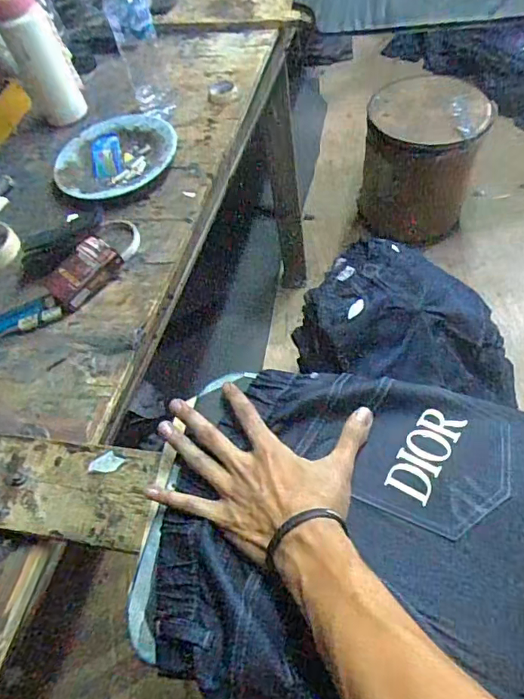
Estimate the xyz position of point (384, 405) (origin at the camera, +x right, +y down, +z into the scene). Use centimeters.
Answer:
(11.2, 5.1, 45.6)

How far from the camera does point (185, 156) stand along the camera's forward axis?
2.581 ft

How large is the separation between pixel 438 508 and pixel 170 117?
0.760 m

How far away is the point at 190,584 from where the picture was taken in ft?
1.279

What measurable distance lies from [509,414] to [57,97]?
2.990ft

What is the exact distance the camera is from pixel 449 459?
425mm

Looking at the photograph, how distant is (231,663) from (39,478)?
0.253 meters

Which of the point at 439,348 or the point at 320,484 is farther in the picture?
the point at 439,348

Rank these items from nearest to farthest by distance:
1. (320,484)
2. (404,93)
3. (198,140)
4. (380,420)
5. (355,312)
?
(320,484) < (380,420) < (198,140) < (355,312) < (404,93)

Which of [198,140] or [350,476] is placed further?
[198,140]

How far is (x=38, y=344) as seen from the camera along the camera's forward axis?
624 millimetres

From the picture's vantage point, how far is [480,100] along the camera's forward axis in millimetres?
1489

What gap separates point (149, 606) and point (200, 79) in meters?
0.879

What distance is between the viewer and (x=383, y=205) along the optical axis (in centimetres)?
183.1

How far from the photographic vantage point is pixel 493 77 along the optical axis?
7.108 ft

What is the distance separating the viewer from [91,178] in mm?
785

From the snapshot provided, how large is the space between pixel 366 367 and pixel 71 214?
66.8 centimetres

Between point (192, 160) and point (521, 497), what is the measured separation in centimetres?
64.6

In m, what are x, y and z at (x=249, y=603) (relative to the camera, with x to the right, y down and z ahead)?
(-0.009, 0.187, 0.369)

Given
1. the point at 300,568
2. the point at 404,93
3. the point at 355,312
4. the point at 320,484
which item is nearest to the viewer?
the point at 300,568

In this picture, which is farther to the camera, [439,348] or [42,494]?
[439,348]

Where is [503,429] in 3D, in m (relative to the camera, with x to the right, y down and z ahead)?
(0.209, 0.069, 0.434)

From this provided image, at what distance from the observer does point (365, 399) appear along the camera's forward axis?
0.457 metres
